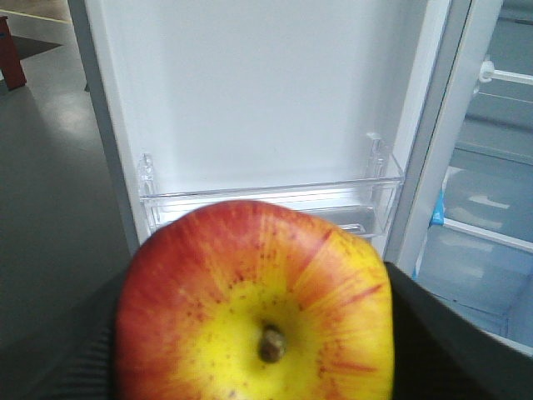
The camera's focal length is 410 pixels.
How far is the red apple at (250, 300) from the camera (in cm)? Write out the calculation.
True span ≈ 5.7 cm
Opposite edges: (120, 300), (390, 300)
Span in the image = 390 - 120 = 270 px
Distance from the camera = focal length * true span / span in the image = 410 * 5.7 / 270 = 8.7 cm
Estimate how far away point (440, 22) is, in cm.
39.6
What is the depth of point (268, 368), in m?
0.083
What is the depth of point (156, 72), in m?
0.414
